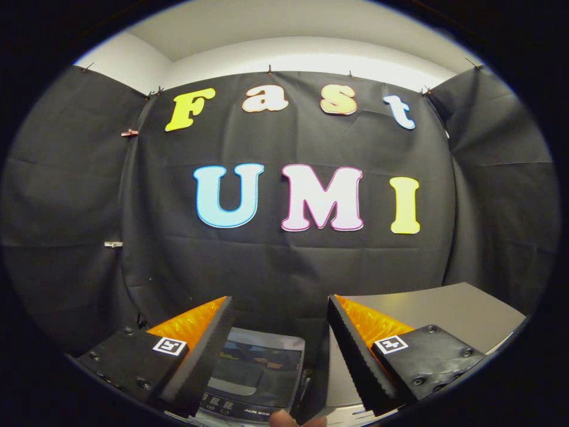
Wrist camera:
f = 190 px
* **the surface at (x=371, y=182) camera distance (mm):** 809
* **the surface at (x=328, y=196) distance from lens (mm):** 809
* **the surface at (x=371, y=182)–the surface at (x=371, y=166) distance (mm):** 87
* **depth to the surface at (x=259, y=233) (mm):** 793
